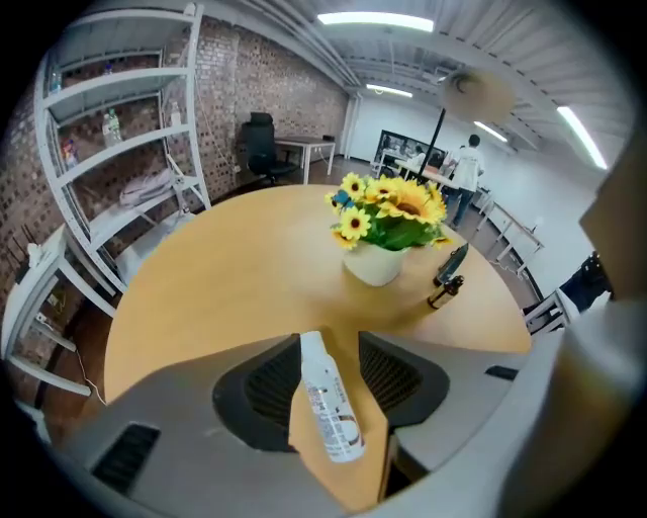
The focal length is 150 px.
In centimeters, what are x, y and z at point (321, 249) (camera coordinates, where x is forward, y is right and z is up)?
(31.7, -1.0, 1.0)

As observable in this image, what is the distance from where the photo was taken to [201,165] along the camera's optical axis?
4.340 feet

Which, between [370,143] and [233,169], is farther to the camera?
[370,143]

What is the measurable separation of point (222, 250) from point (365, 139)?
586.2 cm

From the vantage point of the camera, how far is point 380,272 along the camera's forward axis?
0.244m

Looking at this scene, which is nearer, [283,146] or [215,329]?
[215,329]

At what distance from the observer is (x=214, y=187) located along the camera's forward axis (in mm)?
1621

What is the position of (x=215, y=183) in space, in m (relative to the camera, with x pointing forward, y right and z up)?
(1.611, -1.428, 0.909)

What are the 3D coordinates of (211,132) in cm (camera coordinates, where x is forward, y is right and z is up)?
(122.0, -132.5, 140.9)

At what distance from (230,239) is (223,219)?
0.313ft

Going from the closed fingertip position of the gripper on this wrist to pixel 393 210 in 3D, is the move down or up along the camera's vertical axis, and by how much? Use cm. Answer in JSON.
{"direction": "up", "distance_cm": 10.4}

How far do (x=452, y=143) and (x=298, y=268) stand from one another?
6144mm

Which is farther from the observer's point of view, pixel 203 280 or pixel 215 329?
pixel 203 280

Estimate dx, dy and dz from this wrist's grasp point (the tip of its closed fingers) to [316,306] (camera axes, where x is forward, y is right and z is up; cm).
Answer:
(11.5, -2.3, -2.6)

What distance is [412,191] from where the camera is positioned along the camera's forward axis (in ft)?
0.638

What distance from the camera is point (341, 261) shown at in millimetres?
300

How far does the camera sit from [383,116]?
12.237ft

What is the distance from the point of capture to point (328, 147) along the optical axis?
4016 millimetres

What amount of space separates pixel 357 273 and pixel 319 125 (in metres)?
4.401

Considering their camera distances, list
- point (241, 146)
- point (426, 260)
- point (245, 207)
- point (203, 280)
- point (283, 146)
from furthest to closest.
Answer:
point (283, 146), point (241, 146), point (245, 207), point (426, 260), point (203, 280)

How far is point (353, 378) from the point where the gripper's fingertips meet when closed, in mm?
115

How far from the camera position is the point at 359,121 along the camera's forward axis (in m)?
4.090

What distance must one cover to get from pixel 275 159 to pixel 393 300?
2411 millimetres

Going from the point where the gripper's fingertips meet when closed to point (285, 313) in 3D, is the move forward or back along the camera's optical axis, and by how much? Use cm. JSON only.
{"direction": "forward", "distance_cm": 9.9}

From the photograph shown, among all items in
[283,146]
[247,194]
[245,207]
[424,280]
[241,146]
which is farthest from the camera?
[283,146]

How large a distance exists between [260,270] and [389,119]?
19.435 feet

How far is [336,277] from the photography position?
270 mm
